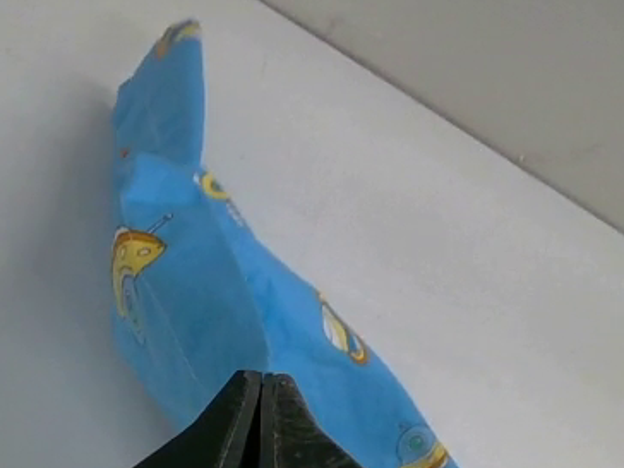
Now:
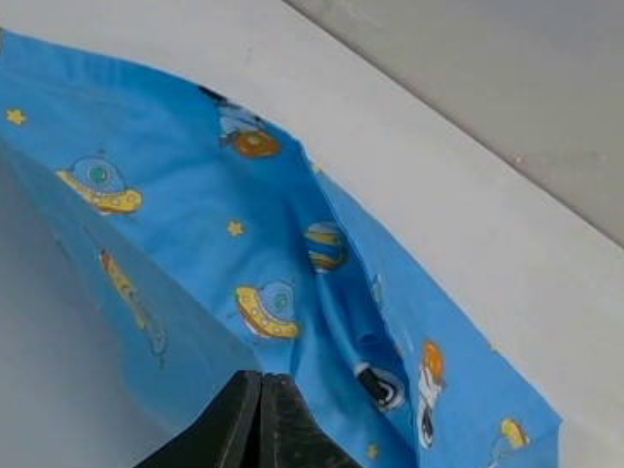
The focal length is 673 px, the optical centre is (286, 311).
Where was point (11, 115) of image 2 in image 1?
moved
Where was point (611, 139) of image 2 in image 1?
[606, 133]
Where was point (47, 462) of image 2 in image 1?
[86, 413]
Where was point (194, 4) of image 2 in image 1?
[213, 28]
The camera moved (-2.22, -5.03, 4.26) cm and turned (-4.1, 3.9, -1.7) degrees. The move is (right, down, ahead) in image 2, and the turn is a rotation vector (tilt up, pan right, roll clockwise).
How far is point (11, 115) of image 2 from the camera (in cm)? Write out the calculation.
Match in image 1: it moved, so can't triangulate
Depth ≈ 37.8 cm
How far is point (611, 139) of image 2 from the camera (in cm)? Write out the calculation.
Match in image 1: (606, 133)
Lens distortion: small
Without the rotation = (606, 133) rotated by (4.1, -3.9, 1.7) degrees = (563, 95)
Disparity in x = 563 − 611 = -48 px
Pixels from centre = 563 − 286 = 277 px
Depth = (focal length × move right − pixels from centre × move ahead) ÷ disparity = (673 × (-2.22) − 277 × 4.26) ÷ (-48) = (-1494.06 − 1180.02) ÷ (-48) = -2674.08 ÷ (-48) = 55.7 cm
